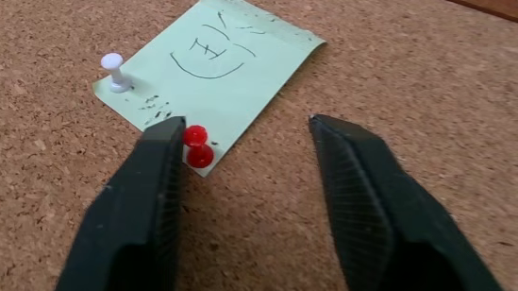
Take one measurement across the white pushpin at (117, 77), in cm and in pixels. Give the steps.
True span ≈ 1.3 cm
Edge pixels: (109, 54), (123, 91)
Apparent span = √((123 − 109)² + (91 − 54)²) = 40 px
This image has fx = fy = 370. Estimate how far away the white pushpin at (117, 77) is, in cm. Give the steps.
Distance = focal length × true span ÷ apparent span = 370 × 1.3 ÷ 40 = 12.0 cm
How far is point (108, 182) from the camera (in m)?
0.078
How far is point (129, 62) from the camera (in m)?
0.130
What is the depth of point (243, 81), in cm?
12.5
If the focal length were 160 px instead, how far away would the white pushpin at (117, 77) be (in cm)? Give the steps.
Distance = focal length × true span ÷ apparent span = 160 × 1.3 ÷ 40 = 5.2 cm
